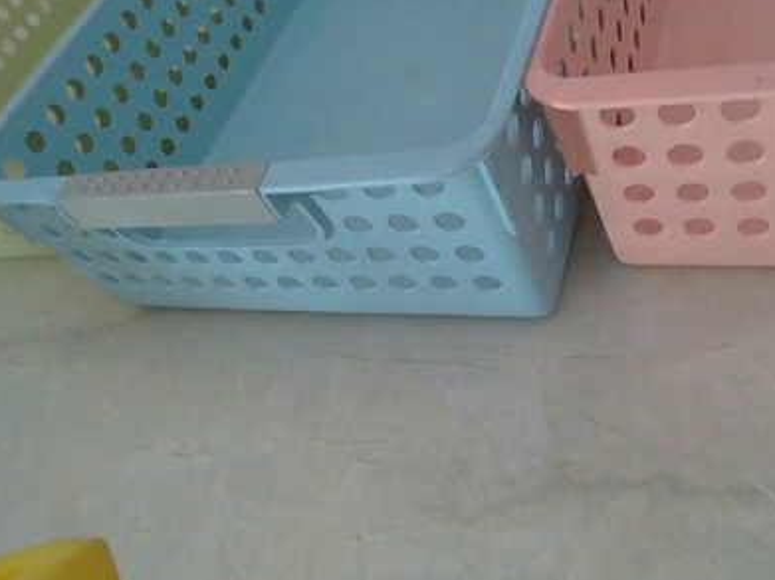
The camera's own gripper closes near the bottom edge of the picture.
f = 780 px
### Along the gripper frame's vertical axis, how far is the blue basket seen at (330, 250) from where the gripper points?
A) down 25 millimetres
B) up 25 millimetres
A) down 25 millimetres

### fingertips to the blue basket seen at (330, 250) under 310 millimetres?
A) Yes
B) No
A) Yes

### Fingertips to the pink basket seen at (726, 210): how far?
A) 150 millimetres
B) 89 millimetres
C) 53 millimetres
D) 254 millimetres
A) 150 millimetres

